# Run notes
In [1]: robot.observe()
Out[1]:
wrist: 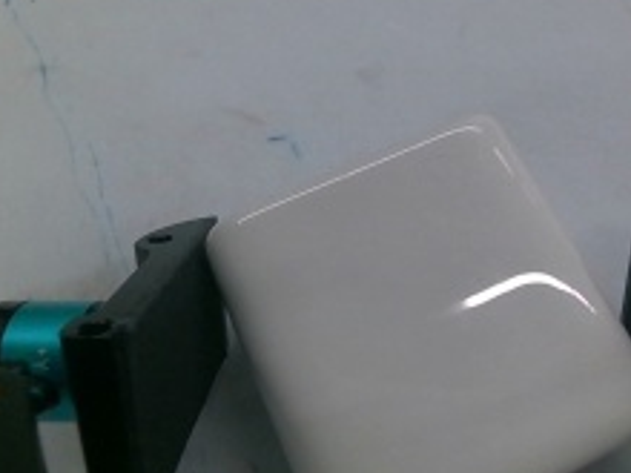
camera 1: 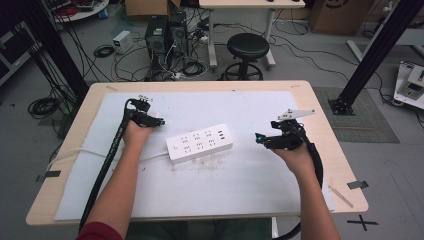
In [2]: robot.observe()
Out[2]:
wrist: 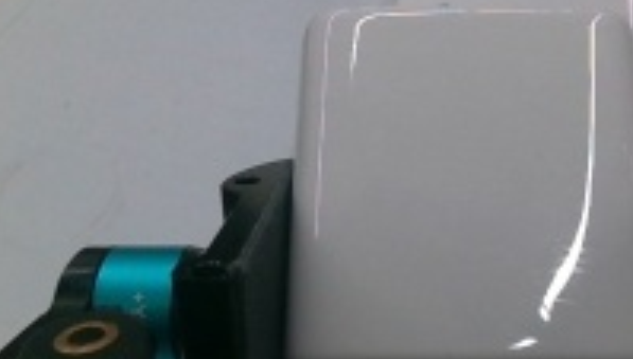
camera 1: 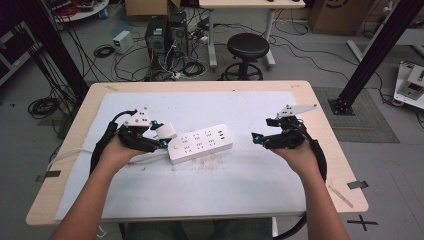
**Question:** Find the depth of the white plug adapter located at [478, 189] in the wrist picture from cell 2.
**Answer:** Approximately 0.090 metres

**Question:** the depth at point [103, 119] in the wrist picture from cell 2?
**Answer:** Approximately 0.302 metres

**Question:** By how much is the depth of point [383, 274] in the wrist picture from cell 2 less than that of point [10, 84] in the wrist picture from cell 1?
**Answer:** 0.041 metres

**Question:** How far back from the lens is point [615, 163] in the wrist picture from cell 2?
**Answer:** Approximately 0.086 metres

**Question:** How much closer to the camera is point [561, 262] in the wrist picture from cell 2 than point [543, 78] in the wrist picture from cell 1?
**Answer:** 0.036 metres

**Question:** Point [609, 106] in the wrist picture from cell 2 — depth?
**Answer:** Approximately 0.088 metres

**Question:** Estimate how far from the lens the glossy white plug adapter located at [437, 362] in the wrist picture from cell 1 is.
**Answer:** Approximately 0.072 metres

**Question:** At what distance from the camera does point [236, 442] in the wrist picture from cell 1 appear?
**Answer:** Approximately 0.100 metres

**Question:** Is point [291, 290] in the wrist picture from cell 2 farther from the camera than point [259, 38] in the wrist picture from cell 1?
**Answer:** Nope

